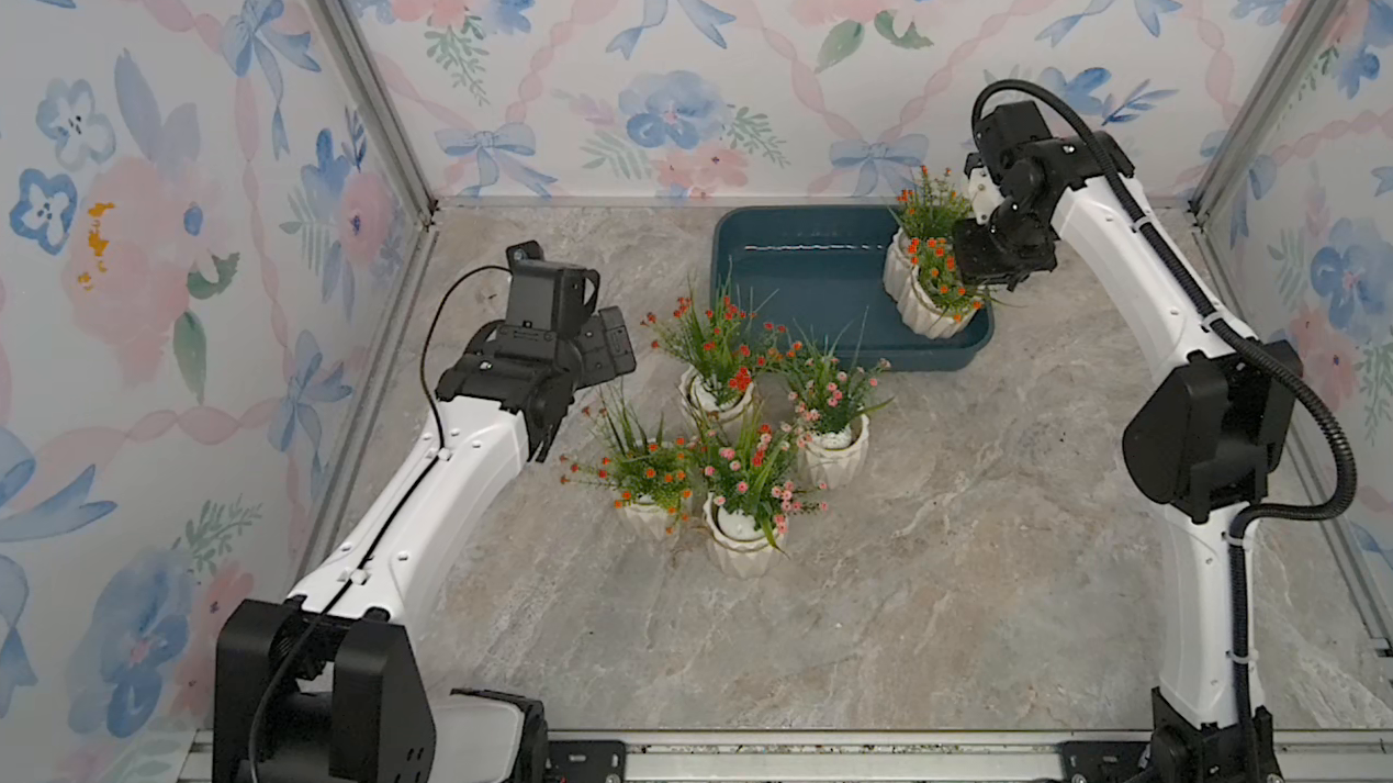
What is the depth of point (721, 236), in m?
1.10
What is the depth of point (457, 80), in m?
1.11
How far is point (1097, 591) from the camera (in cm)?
87.8
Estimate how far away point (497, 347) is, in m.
0.66
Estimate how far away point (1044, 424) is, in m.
1.00
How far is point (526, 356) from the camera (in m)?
0.65
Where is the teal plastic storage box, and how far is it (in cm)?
(813, 273), 115.3 cm
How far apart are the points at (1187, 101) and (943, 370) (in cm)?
51.6
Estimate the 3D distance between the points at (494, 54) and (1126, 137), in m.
0.89
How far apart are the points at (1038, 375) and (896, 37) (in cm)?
47.1
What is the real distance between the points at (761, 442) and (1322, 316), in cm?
73.9
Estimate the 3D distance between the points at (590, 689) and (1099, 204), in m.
0.66
